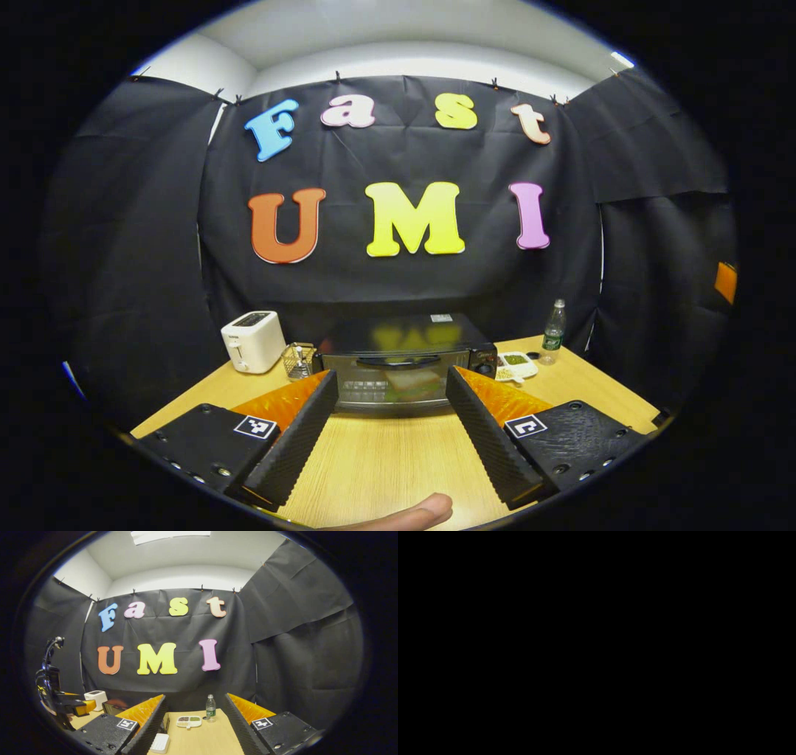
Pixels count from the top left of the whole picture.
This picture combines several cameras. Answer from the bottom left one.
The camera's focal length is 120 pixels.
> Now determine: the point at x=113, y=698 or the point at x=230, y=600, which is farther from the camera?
the point at x=230, y=600
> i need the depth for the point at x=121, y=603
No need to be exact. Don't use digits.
one hundred five centimetres
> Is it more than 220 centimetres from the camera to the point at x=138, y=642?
no
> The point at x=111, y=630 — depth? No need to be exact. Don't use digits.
ninety-five centimetres
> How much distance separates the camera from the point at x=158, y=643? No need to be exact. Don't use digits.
one hundred two centimetres
